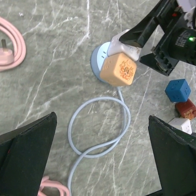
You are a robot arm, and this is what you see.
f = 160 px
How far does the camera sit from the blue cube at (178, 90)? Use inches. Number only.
20.5

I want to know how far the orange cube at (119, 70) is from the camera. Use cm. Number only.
33.3

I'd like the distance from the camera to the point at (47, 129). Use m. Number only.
0.132

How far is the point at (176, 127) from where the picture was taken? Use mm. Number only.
531

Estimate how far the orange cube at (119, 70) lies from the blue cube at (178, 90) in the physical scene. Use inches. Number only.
11.7

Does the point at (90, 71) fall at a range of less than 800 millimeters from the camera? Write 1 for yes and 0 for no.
1

